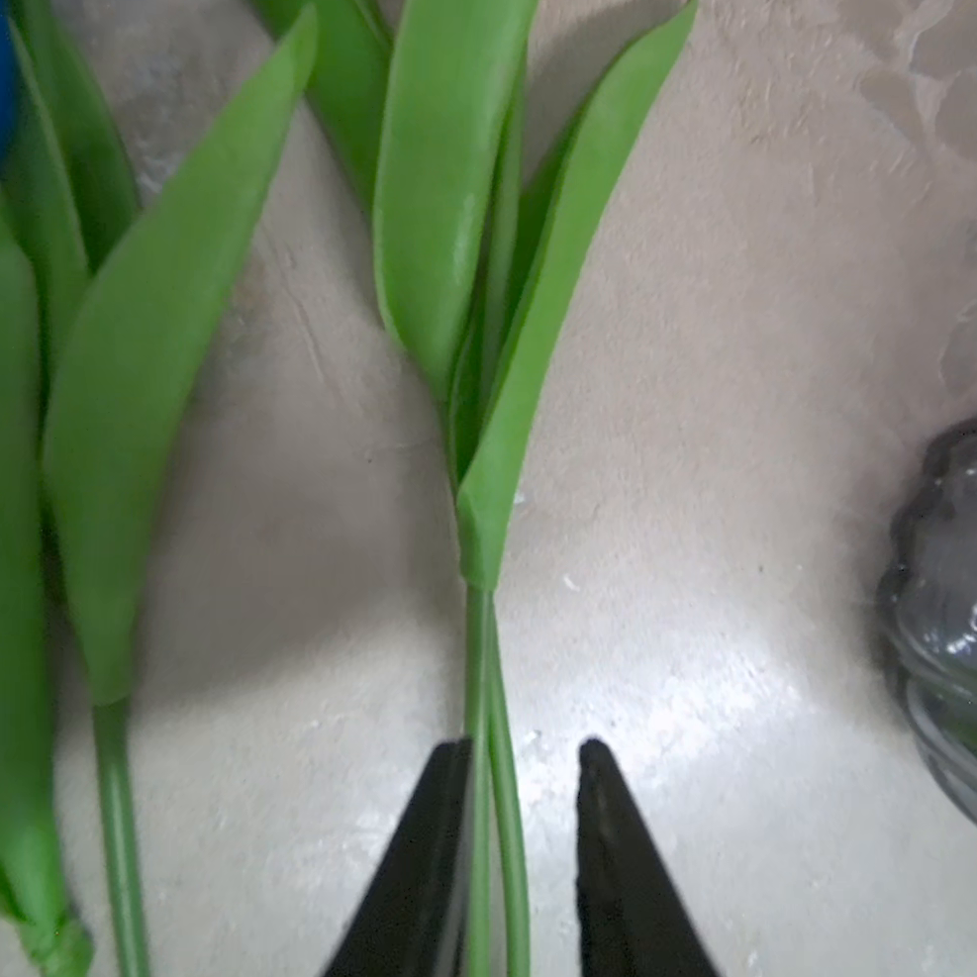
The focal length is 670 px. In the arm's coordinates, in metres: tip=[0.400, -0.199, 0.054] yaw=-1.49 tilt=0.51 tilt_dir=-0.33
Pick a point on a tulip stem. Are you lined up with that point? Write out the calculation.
Tulip stem: pixel (482, 649)
Going straight down, the gripper lands at: (476, 686)
Offset right in the image: about 0.002 m
Offset up in the image: about 0.007 m
Image right, in the arm's axes = (cos(yaw), sin(yaw)) = (cos(-1.49), sin(-1.49)) = (0.081, -0.997)
Image up, in the arm's axes = (-sin(yaw), cos(yaw)) = (0.997, 0.081)
Move = offset right * image right + offset up * image up = 0.002 * (0.081, -0.997) + 0.007 * (0.997, 0.081) = (0.007, -0.001) m
New position = tip + move = (0.400, -0.199) + (0.007, -0.001) = (0.407, -0.200) m
Distance to move = sqrt(0.007^2 + (-0.001)^2) = 0.007 m
Lined up (within 0.02 m)? 0.007 < 0.02, so yes
